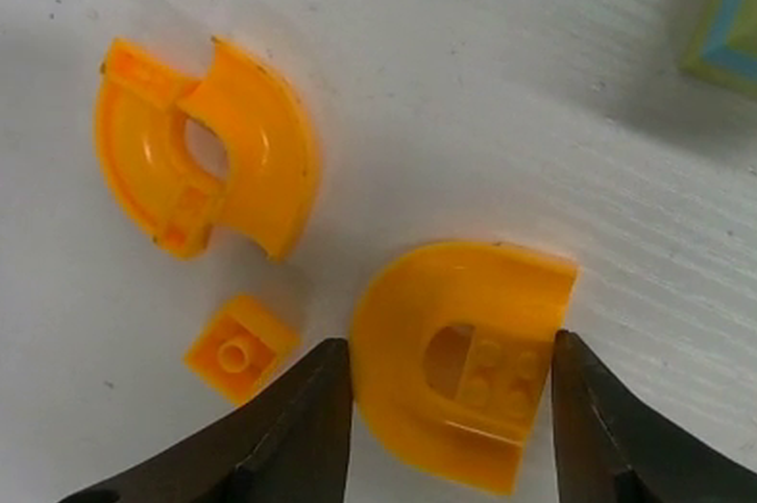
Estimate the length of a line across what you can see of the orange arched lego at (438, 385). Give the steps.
Actual size ≈ 4.6 cm
Edges: (415, 465), (480, 244)
Apparent size = √((480 - 415)² + (465 - 244)²) = 230 px
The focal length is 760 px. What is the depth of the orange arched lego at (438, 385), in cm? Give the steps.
Distance from the camera = focal length × actual size / apparent size = 760 × 4.6 / 230 = 15.2 cm
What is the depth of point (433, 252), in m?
0.149
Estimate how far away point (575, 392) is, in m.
0.115
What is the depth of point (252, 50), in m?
0.150
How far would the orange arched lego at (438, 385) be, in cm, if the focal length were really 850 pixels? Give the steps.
Distance from the camera = focal length × actual size / apparent size = 850 × 4.6 / 230 = 17.0 cm
